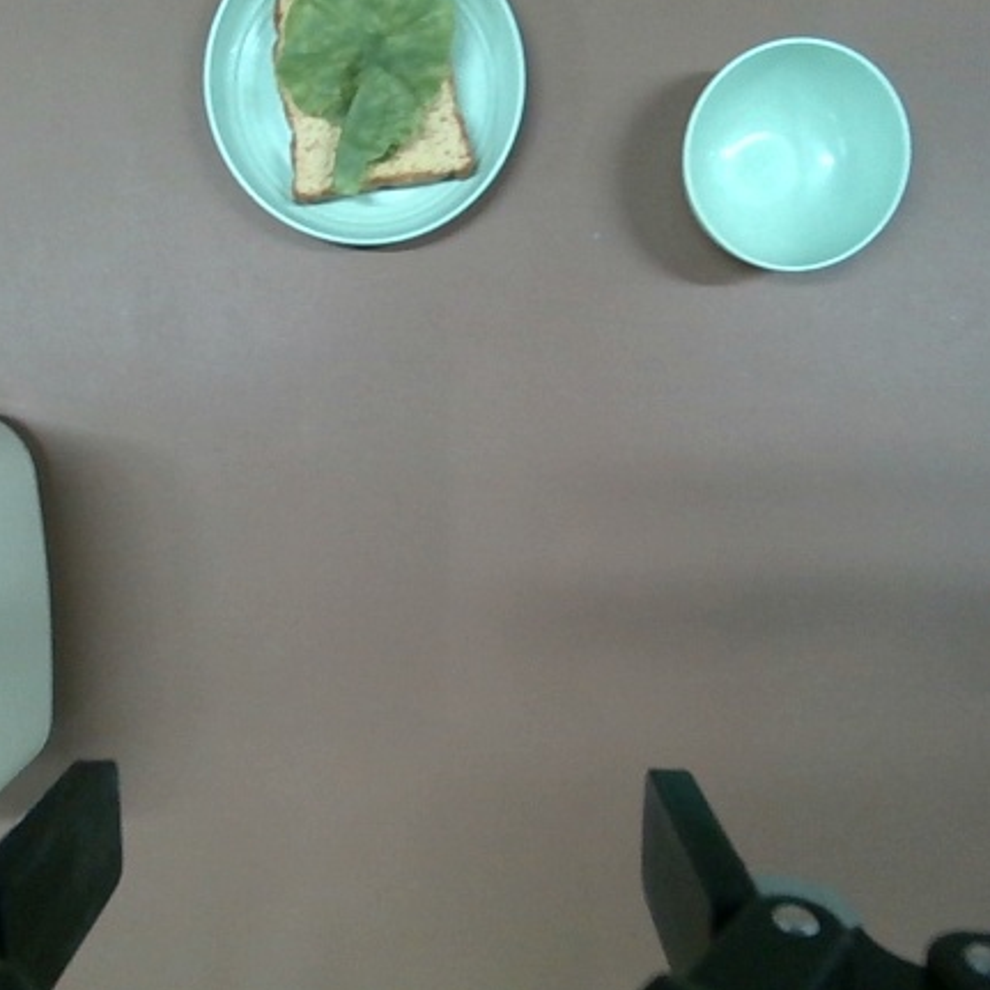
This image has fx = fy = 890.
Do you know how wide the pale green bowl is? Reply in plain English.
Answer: Edge to edge, the pale green bowl spans 13.4 centimeters.
